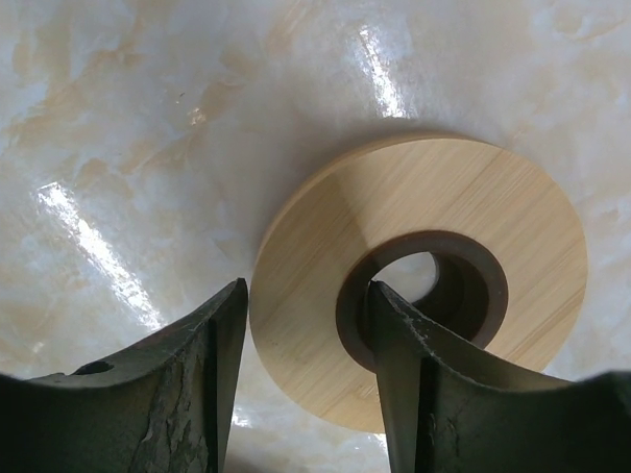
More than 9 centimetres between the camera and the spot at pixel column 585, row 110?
yes
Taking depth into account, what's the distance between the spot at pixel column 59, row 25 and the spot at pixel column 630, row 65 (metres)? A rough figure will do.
Around 0.19 metres.
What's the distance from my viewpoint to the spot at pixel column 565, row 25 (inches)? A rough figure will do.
Its depth is about 5 inches.
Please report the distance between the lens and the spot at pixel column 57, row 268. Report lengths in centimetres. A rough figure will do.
Maybe 16 centimetres.
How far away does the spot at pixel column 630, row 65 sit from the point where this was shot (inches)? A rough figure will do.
It's roughly 6 inches from the lens.
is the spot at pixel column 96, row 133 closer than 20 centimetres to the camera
yes
